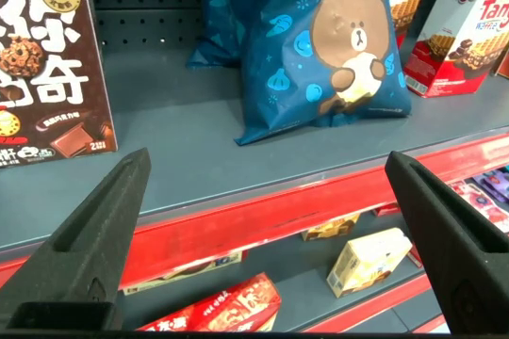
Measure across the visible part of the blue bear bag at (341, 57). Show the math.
Real size ≈ 14.6 cm
Opposite edges: (242, 75), (397, 47)
Size in the image = sqrt((397 - 242)^2 + (75 - 47)^2) = 158 px
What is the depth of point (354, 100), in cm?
28.1
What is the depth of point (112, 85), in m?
0.345
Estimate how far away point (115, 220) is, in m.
0.090
